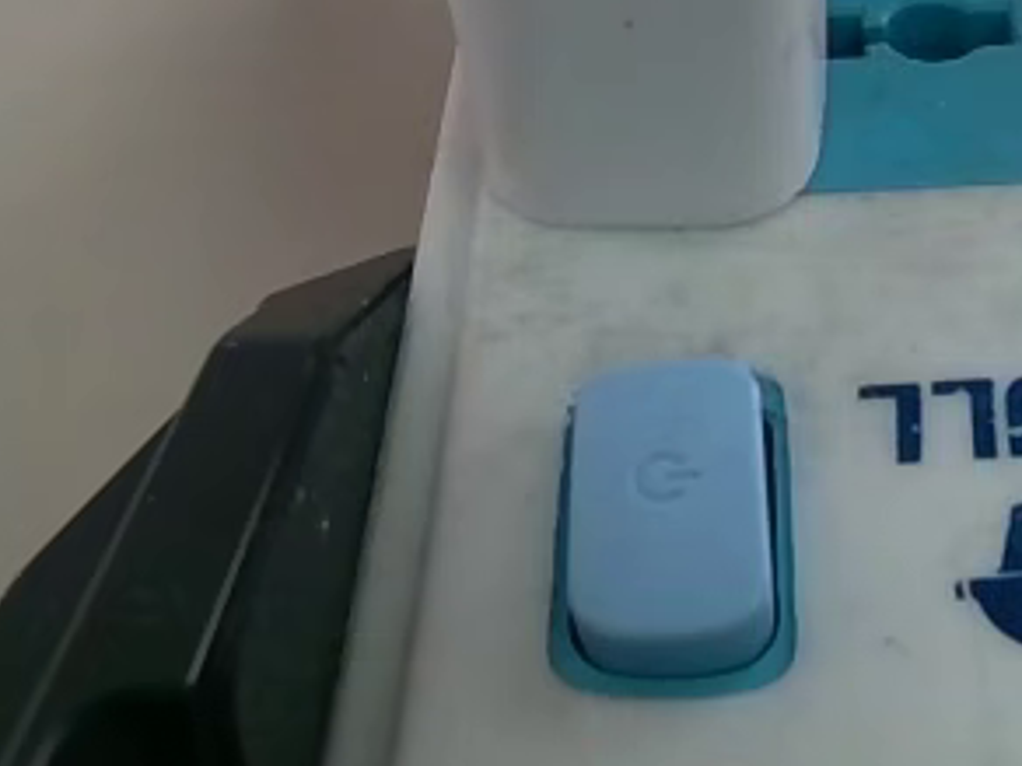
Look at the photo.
- Jaw opening for the blue switch in meters? Just the number.
= 0.011
- wondering how long the blue switch is
Give it in meters. Just the number.
= 0.018
